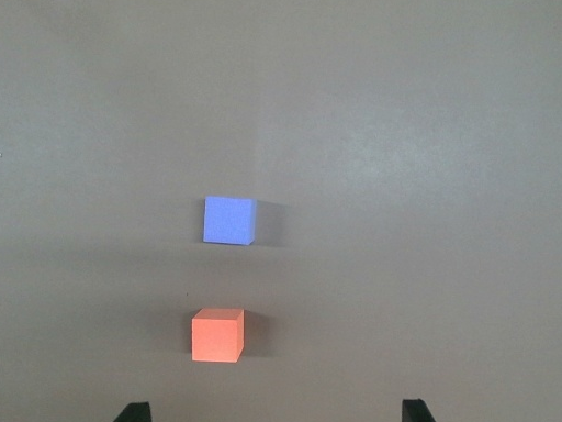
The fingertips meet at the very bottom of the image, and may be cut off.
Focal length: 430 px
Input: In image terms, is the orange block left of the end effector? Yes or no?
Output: yes
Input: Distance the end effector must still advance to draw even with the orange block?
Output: 41.0cm
